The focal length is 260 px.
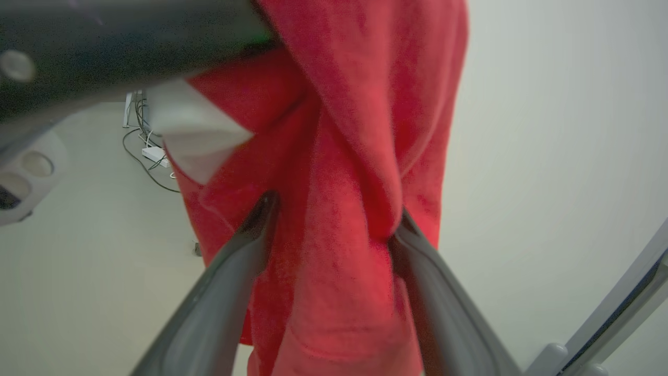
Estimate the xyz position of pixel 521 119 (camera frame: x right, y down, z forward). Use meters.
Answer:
(0.374, -0.132, 0.492)

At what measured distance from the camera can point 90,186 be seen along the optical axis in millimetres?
1017

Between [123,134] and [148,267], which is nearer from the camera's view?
[148,267]

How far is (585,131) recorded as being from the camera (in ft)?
1.46

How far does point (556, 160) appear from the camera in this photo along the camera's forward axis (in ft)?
1.56

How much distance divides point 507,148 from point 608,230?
23.6 cm

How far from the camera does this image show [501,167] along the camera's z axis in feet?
1.73

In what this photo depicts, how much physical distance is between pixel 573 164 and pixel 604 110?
0.10 metres

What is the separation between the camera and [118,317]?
23.32 inches

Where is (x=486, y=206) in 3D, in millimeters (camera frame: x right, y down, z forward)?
(340, 44, 555)

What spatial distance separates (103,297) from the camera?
2.062 feet

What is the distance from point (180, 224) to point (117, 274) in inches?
11.17

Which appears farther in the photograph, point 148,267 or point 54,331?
point 148,267

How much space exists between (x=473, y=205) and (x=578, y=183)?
0.19 m

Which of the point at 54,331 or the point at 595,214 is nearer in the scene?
the point at 595,214

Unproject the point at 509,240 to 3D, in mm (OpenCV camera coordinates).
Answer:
(387, 117, 545)

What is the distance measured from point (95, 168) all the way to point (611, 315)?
1.82 m

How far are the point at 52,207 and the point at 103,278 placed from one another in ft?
1.46

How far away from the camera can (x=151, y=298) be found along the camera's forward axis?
2.173ft

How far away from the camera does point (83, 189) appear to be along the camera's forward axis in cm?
99.5

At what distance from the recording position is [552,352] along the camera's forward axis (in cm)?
53.7

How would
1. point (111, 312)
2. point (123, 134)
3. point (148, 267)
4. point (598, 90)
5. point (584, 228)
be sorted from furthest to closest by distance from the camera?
point (123, 134)
point (148, 267)
point (111, 312)
point (584, 228)
point (598, 90)

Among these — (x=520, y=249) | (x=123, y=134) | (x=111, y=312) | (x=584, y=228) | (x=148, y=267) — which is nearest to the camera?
(x=584, y=228)
